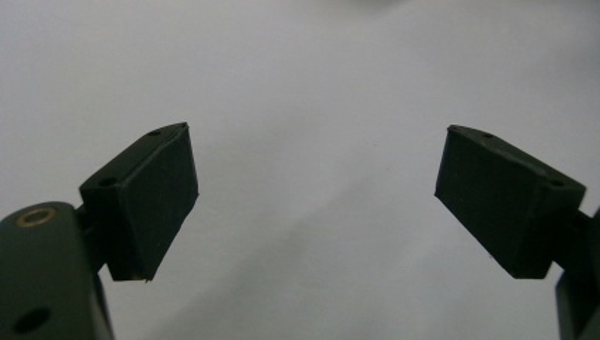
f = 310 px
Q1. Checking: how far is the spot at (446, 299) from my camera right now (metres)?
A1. 0.136 m

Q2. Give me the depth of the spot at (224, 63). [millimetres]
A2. 216 mm

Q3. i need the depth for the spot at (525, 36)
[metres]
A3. 0.240 m

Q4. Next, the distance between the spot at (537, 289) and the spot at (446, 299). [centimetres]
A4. 4.3 cm

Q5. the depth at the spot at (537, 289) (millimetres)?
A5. 139 mm

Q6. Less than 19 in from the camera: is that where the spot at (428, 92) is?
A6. yes

